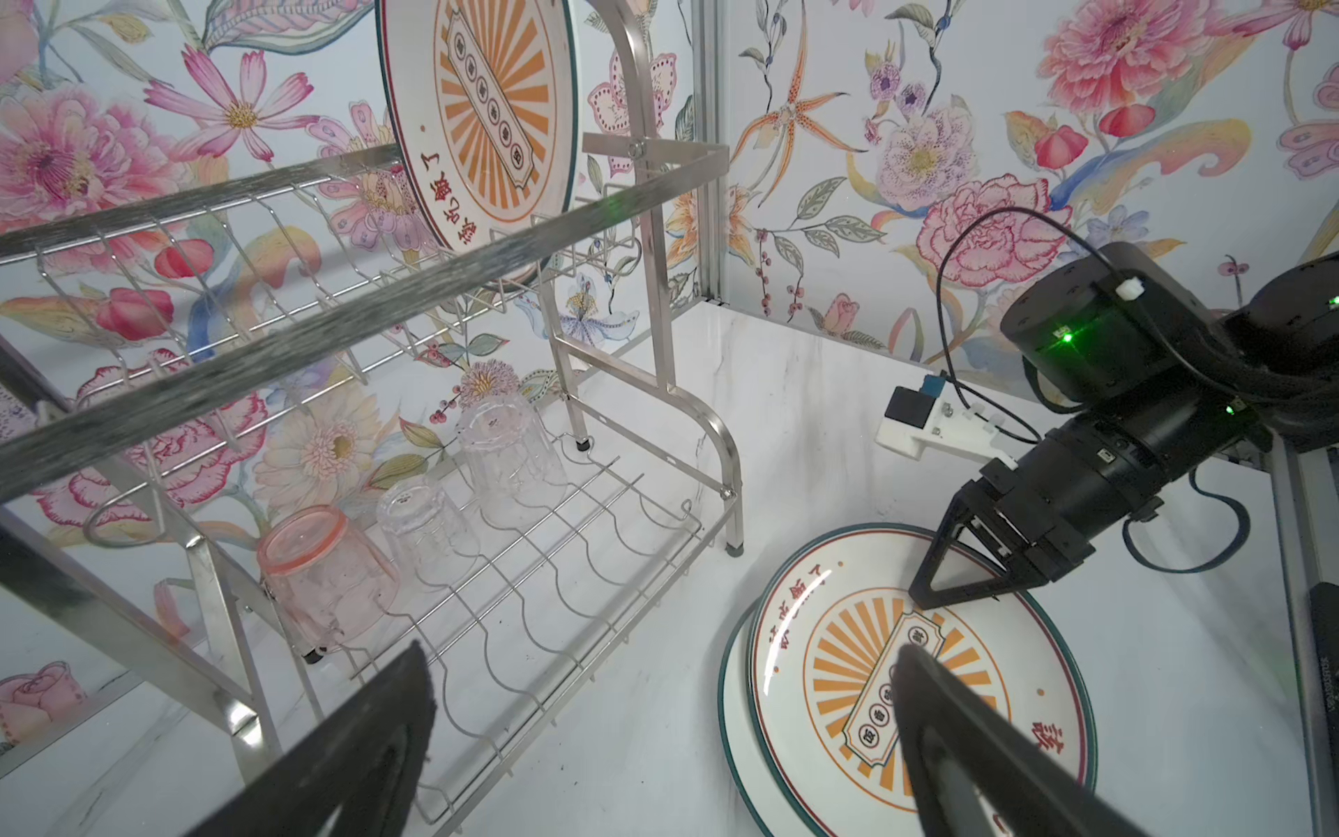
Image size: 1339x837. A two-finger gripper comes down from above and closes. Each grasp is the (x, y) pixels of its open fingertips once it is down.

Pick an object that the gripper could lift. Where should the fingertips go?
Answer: [[457, 457], [553, 426]]

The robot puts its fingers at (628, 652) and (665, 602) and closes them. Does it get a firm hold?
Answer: No

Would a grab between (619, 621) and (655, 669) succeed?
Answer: Yes

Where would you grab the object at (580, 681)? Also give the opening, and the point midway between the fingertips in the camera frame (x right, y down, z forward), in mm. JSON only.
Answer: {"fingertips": [[615, 617], [628, 704]], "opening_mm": 64, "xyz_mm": [-31, 179, 358]}

